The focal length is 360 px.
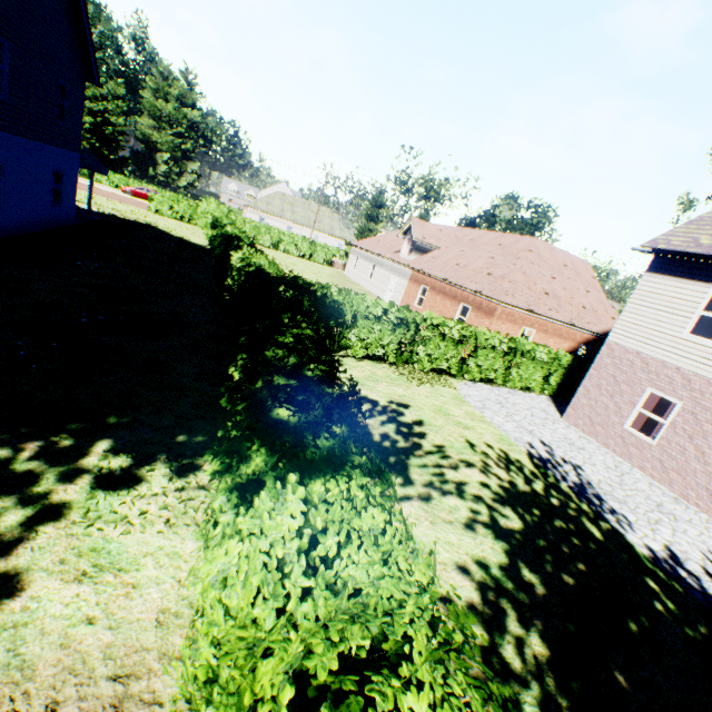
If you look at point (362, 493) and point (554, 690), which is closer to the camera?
point (362, 493)

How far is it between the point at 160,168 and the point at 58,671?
293 ft

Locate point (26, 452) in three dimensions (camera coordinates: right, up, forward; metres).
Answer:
(-4.39, -1.28, 4.74)

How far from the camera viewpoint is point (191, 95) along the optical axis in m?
71.3

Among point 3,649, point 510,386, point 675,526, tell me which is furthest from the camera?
point 510,386

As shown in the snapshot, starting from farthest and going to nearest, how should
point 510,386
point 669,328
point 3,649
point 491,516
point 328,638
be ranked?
point 510,386
point 669,328
point 491,516
point 3,649
point 328,638

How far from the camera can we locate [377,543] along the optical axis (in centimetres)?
265

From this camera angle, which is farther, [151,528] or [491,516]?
[491,516]

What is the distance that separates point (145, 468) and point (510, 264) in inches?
861

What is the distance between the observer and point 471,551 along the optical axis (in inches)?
225

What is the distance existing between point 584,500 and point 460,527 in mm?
4470

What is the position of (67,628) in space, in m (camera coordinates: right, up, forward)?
(-2.57, -2.42, 3.17)

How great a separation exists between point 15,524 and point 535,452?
11.1 meters

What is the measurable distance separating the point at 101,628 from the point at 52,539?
1.22 metres

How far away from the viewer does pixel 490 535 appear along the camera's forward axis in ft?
20.4

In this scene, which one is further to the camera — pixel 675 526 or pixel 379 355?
pixel 379 355

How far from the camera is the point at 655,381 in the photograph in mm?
11820

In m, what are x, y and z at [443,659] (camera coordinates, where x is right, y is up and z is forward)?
(0.53, -1.84, 2.16)

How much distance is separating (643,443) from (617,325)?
14.0ft

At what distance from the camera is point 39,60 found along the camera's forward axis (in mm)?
12922

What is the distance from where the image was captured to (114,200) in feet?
114

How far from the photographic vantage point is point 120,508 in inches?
174

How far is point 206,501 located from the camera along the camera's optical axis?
4945 millimetres
